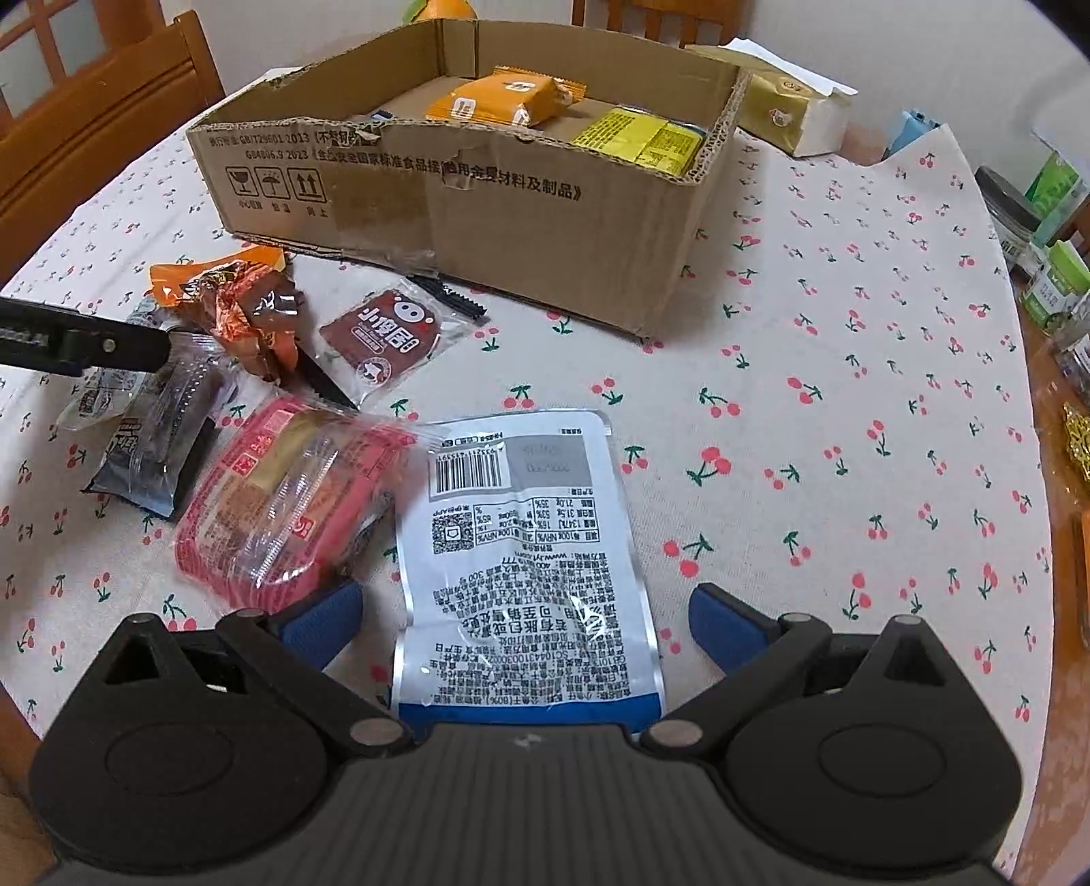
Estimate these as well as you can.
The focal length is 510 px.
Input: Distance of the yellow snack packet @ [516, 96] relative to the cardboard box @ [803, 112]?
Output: Estimated: 22.5 cm.
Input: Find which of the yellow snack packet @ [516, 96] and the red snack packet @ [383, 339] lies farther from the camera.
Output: The yellow snack packet is deeper.
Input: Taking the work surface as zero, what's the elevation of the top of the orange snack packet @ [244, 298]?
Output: It reaches 3.3 cm.
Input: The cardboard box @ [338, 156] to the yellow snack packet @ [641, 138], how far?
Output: 16.9 cm
